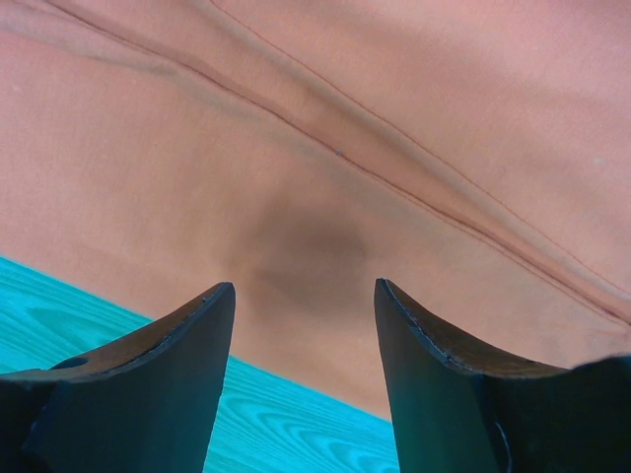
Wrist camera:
depth of the spot at (595,247)
Use a full sentence.
Relative to the camera, the spot at (595,247) sits at a depth of 16.3 cm.

camera to the spot at (48,281) distance pls
Use a full sentence.
The image puts the spot at (48,281) at a depth of 17.5 cm.

Which is farther from the spot the photo was taken from, the spot at (181,328) or the spot at (594,121)? Use a full sentence.
Depth comparison of the spot at (181,328) and the spot at (594,121): the farther is the spot at (594,121).

Kindly provide the distance between the spot at (48,281) and the spot at (217,386). Use a full sentence.
As the crow flies, the spot at (48,281) to the spot at (217,386) is 10.7 cm.

